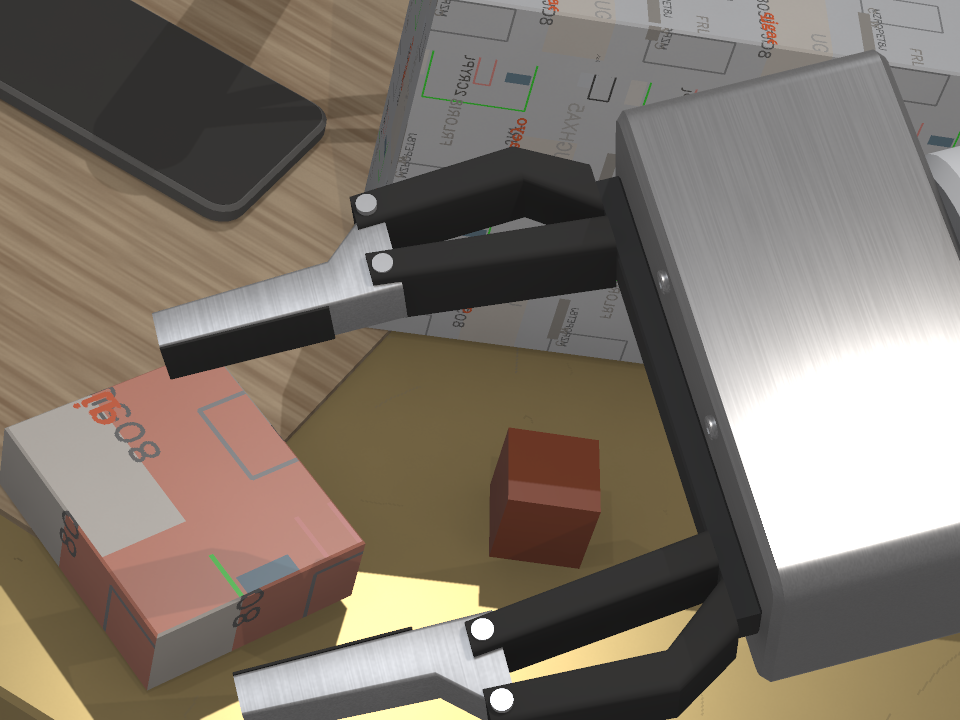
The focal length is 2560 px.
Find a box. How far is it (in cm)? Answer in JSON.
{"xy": [179, 517], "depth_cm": 78.5}
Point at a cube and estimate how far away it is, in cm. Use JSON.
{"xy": [544, 498], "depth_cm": 82.2}
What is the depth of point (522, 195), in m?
0.555
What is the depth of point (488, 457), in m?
0.869
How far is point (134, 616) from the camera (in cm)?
76.3
